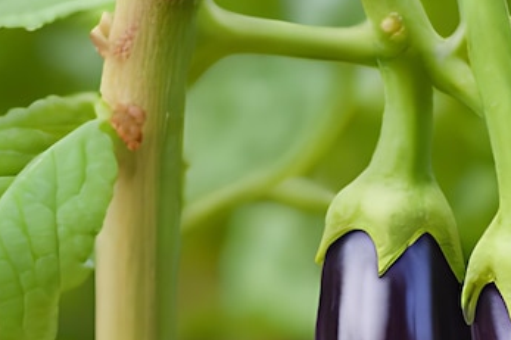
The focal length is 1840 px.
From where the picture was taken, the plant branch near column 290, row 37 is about 60.6cm away.
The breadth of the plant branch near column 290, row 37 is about 1.1cm.
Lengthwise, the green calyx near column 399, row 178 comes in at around 6.6cm.
